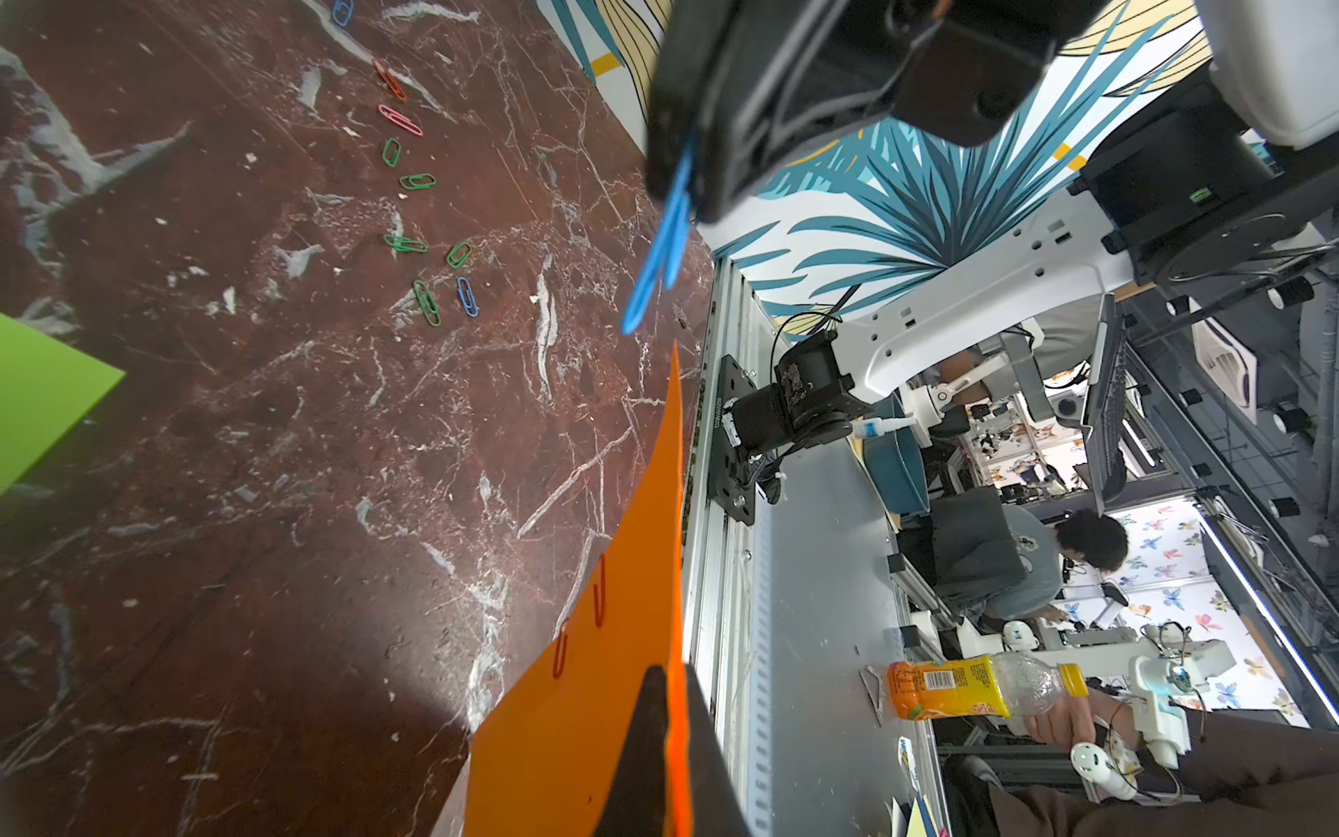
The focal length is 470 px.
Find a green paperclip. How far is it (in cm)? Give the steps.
Position in the image: (420, 289)
Edge pixels: (416, 280), (438, 326)
Size in pixels = sqrt((438 - 416)^2 + (326 - 280)^2) = 51 px
Actual size: about 2.9 cm
Distance = focal length * actual size / size in pixels = 470 * 2.9 / 51 = 26.7 cm
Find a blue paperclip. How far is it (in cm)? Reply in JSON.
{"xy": [462, 283], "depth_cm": 31.0}
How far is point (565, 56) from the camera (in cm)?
53.5
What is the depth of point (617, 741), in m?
0.108
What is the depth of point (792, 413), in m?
0.460
